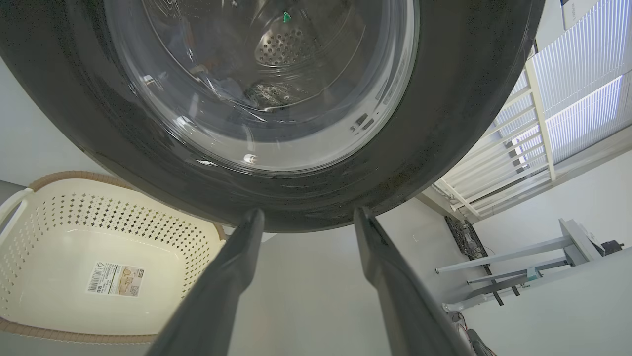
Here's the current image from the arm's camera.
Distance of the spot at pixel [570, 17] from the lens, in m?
Roughly 0.258 m from the viewpoint.
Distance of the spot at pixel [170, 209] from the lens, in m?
Roughly 0.433 m from the viewpoint.
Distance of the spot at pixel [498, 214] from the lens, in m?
Roughly 1.846 m from the viewpoint.
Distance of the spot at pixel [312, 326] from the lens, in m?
Roughly 0.623 m from the viewpoint.
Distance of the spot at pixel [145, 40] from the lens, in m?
Roughly 0.242 m from the viewpoint.
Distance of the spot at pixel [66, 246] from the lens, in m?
Roughly 0.383 m from the viewpoint.
